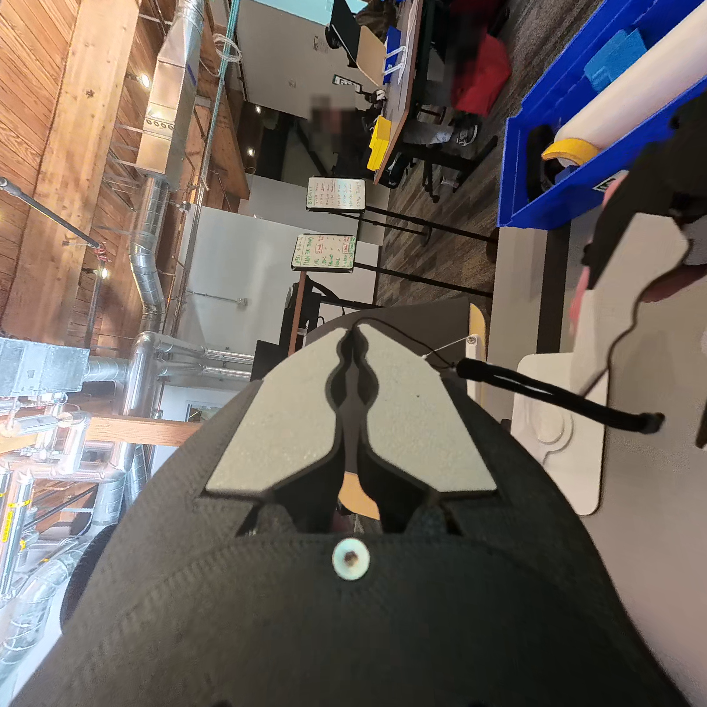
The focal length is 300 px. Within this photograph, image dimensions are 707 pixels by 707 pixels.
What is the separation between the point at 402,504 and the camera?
68 mm

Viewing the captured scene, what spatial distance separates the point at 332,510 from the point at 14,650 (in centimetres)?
313.4

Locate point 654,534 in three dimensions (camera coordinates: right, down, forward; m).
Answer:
(0.333, 0.200, 0.328)

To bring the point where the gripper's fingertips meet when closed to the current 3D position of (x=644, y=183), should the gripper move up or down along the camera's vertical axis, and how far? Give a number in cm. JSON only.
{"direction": "up", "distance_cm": 7.2}

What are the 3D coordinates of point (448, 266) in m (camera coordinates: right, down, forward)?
(0.816, -0.753, 2.553)

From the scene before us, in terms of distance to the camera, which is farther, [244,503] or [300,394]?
[300,394]

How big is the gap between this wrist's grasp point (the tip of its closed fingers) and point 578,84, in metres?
0.619

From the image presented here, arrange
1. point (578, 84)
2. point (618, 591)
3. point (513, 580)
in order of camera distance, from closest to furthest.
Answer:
1. point (513, 580)
2. point (618, 591)
3. point (578, 84)

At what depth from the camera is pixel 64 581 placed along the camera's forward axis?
2.225 meters

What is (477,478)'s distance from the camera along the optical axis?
0.066 metres

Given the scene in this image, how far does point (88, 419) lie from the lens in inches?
85.30

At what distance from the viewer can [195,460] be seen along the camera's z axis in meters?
0.069

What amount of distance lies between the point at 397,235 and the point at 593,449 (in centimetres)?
432.1

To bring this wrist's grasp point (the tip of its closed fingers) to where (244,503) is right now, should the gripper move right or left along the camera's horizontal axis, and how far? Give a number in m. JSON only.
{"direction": "left", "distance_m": 0.023}

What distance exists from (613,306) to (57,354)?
2.620 meters

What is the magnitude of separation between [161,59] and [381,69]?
2.362m

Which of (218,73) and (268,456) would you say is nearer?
(268,456)

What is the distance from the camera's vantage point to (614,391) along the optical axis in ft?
1.283

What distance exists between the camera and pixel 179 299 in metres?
4.142

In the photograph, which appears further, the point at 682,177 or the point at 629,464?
the point at 629,464

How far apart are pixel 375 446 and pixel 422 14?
3086mm

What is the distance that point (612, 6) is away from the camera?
0.372 metres

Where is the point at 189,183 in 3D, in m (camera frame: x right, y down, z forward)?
(-2.000, -2.081, 3.624)

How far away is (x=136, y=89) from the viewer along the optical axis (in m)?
3.449

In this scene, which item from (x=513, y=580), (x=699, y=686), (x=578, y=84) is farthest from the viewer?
(x=578, y=84)

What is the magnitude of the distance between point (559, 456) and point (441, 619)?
51.8cm

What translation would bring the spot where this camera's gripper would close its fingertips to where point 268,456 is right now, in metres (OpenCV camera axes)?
(-0.021, 0.035, -0.073)
